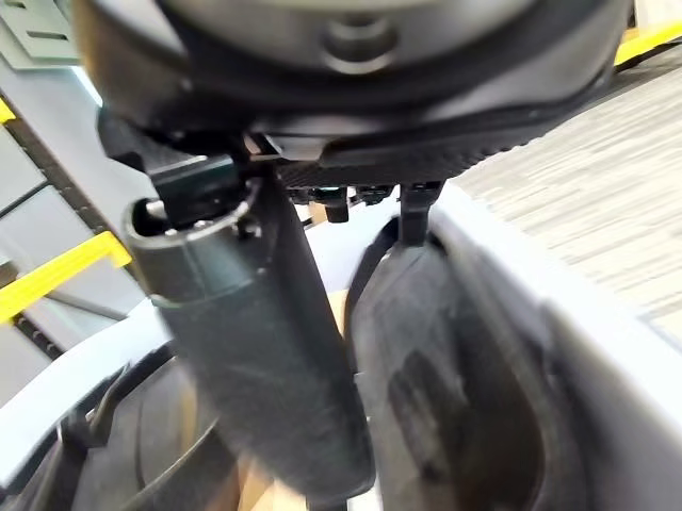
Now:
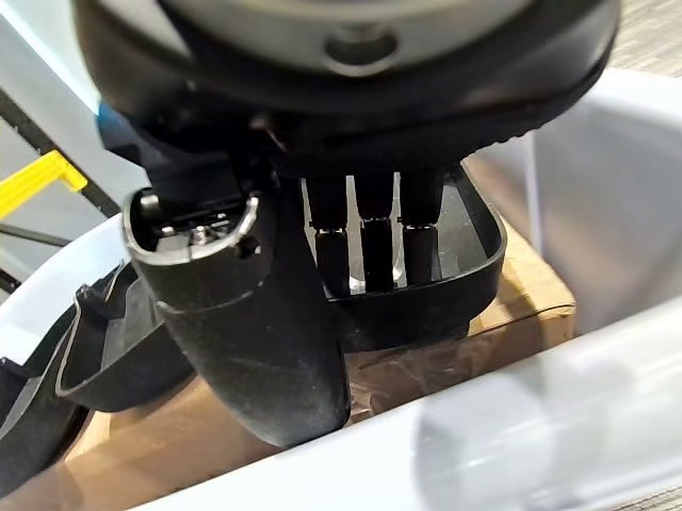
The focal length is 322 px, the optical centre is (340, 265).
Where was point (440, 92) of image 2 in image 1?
on the gripper
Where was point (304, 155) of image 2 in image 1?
on the gripper
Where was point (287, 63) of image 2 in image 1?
on the gripper
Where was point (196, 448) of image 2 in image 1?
out of view
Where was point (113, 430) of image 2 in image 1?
out of view
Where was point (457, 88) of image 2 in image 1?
on the gripper
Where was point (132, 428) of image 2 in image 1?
out of view
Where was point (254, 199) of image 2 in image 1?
moved
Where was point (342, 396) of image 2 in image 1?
on the gripper
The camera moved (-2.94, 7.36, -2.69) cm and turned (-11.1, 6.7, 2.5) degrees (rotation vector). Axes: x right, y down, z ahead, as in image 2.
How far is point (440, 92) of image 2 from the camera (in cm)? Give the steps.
Same point in image 1: it moves with the camera, so can't triangulate
Depth by eye ≈ 5.0 cm
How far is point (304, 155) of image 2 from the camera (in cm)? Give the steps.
Same point in image 1: it moves with the camera, so can't triangulate
Depth by eye ≈ 6.1 cm
